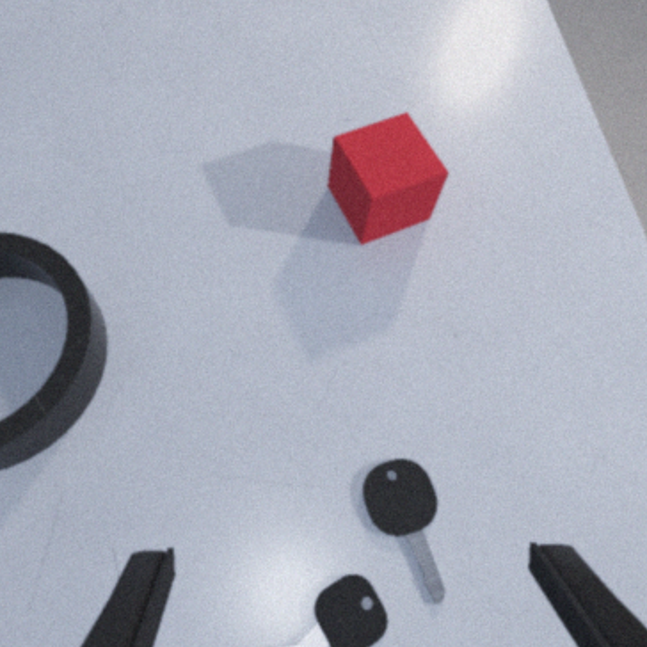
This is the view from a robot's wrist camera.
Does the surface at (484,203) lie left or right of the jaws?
Right
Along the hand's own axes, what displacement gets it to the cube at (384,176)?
0.028 m to the right, then 0.072 m up, then 0.152 m forward
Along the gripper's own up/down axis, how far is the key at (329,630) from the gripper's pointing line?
0.082 m down
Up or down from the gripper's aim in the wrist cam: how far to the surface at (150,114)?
0.106 m up
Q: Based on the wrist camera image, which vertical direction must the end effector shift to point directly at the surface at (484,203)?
Up
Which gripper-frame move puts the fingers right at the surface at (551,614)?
0.081 m to the right, then 0.081 m down, then 0.087 m forward
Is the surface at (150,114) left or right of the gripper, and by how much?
0.084 m to the left
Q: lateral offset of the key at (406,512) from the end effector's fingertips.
0.032 m to the right
